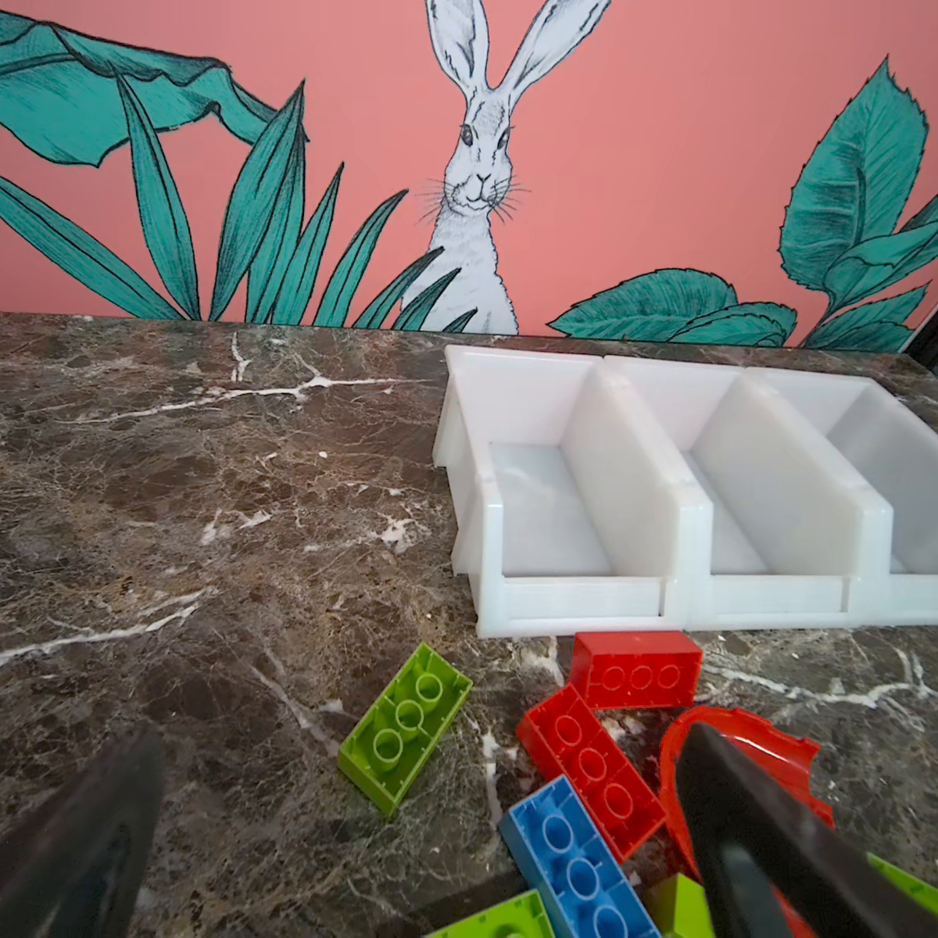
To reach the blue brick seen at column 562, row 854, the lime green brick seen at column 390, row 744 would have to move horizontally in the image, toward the right.
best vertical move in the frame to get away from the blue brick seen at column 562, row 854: up
